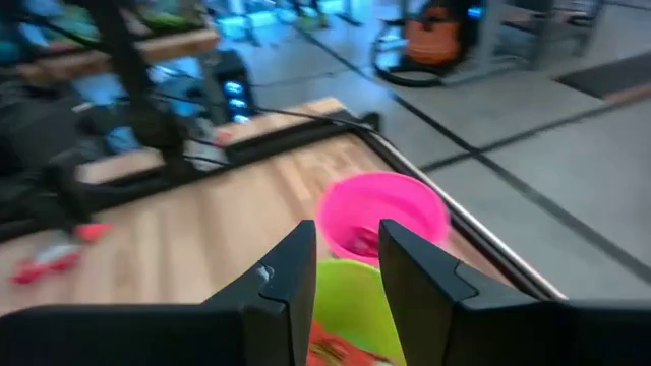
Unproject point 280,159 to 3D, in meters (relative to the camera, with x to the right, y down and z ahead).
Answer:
(-0.088, -0.045, 0.679)

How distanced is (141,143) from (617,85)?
3349 mm

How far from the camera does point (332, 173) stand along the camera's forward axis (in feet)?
2.065

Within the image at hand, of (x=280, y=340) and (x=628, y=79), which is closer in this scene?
(x=280, y=340)

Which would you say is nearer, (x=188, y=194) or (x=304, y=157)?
(x=188, y=194)

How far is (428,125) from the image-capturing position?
2.359 metres

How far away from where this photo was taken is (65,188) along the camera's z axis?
12.01 inches

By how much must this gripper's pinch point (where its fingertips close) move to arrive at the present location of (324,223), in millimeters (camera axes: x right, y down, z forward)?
(-9, 31, 288)

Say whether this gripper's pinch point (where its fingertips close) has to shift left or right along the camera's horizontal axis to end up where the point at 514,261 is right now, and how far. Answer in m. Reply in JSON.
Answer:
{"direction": "right", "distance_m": 0.240}

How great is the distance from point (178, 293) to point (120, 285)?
9.4cm

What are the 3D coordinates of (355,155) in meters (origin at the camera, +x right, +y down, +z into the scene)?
(0.065, -0.053, 0.670)

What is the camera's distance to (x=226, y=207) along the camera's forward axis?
1.903 ft

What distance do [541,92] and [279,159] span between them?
2717 millimetres

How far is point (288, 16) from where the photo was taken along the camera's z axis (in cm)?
447.2

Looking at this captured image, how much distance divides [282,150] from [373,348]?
435mm

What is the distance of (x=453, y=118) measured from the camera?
2404 millimetres

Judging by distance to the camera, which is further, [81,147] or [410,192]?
[410,192]

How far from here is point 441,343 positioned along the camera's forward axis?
0.066 metres

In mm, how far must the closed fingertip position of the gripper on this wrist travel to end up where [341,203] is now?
329

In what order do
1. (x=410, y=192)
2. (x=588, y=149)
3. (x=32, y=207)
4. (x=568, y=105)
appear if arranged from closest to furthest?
1. (x=32, y=207)
2. (x=410, y=192)
3. (x=588, y=149)
4. (x=568, y=105)

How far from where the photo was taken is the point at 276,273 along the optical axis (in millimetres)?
68

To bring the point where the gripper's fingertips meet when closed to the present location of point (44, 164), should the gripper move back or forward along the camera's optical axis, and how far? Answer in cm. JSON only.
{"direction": "forward", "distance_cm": 17.6}

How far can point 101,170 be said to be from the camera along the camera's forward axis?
2.303 feet

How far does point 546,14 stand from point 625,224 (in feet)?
6.556

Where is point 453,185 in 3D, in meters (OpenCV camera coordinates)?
(0.723, 0.023, 1.844)

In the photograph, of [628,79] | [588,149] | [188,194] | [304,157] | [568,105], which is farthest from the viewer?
[628,79]

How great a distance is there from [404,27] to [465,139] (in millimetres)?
1690
